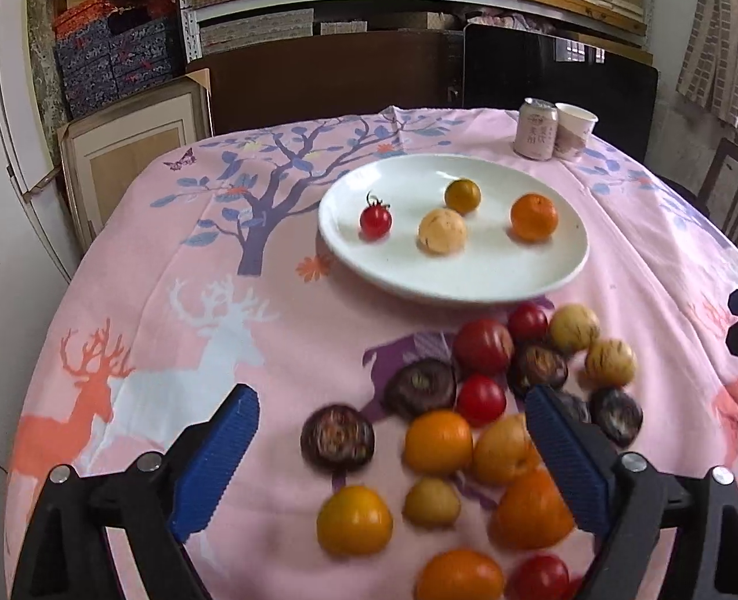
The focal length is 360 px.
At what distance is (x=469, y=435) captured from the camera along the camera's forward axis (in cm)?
17.7

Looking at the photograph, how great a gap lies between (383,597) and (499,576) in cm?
5.9

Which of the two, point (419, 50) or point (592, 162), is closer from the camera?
point (592, 162)

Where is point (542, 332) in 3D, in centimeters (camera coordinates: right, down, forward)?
(12.3, 2.4, 23.2)

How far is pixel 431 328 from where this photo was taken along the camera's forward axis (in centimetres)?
26.3

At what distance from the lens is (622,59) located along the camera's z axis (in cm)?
91.3

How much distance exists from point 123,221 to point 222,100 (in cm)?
83.6

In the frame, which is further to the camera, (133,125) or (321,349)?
(133,125)

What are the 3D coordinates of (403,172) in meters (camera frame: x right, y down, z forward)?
(0.039, -0.148, 0.397)

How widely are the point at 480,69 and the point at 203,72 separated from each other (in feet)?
3.021

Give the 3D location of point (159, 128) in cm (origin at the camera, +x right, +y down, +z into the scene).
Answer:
(-71.3, -56.5, 94.9)

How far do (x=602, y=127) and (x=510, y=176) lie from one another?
3.970 ft

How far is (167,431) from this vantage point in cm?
20.0

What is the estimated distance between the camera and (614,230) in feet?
1.147

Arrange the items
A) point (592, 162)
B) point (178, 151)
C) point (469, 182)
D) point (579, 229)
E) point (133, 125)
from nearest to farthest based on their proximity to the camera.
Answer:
point (579, 229) → point (469, 182) → point (592, 162) → point (178, 151) → point (133, 125)

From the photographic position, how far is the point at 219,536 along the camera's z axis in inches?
6.01

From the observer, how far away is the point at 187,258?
0.328 m

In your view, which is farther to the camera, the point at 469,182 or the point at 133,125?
the point at 133,125

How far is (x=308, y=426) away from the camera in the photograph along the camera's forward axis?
0.190 meters

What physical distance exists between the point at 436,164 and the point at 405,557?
15.76 inches

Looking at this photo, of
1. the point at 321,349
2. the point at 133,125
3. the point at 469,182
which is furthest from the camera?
the point at 133,125

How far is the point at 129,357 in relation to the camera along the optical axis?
24.1 cm

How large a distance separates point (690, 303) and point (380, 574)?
36.9 centimetres
